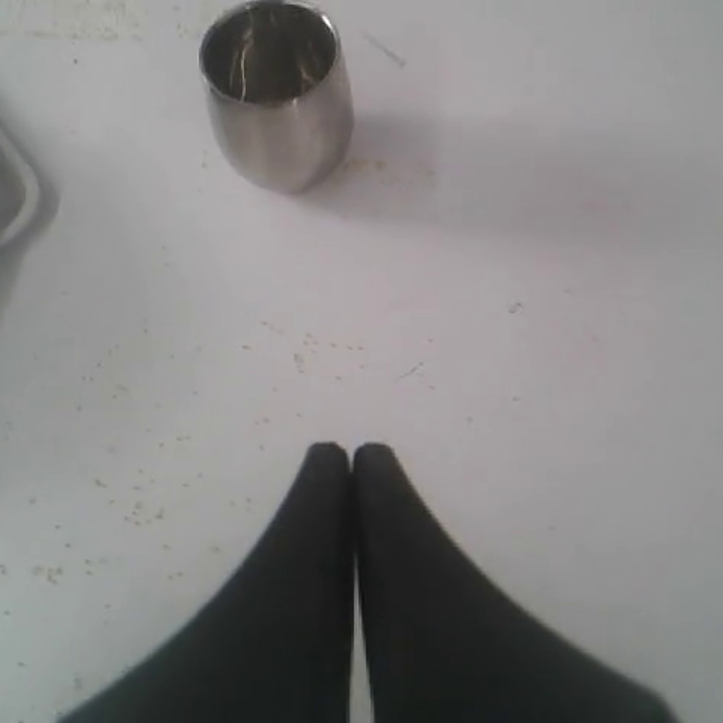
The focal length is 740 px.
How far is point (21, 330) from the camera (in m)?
0.380
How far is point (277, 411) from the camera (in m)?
0.352
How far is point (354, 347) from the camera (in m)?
0.363
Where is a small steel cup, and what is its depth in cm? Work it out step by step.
Pixel: (273, 67)
Edge pixels: (209, 110), (348, 82)
Size in the image = sqrt((348 - 209)^2 + (110 - 82)^2) = 142 px
Actual size ≈ 6.6 cm
Distance from the camera = focal length * actual size / size in the image = 740 * 6.6 / 142 = 34.4 cm
